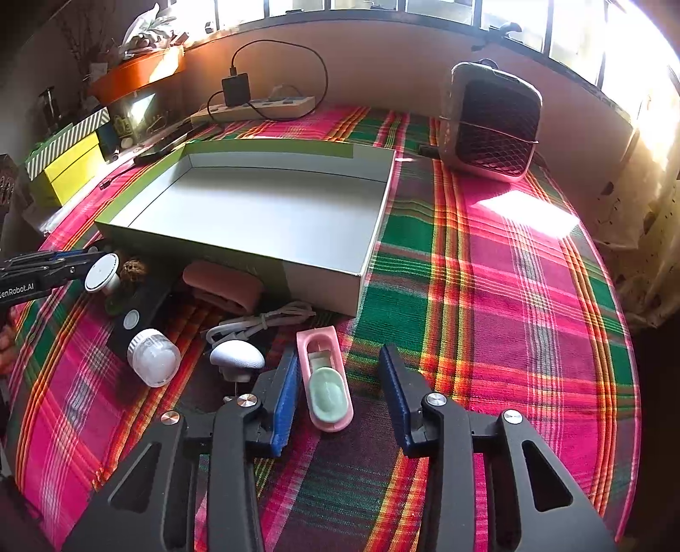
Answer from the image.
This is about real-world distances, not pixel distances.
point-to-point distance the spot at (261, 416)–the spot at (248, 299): 69 millimetres
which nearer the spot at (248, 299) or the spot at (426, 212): the spot at (248, 299)
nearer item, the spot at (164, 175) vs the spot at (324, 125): the spot at (164, 175)
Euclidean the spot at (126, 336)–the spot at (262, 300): 86 millimetres
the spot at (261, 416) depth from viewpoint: 73 millimetres
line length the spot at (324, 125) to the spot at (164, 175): 239 millimetres
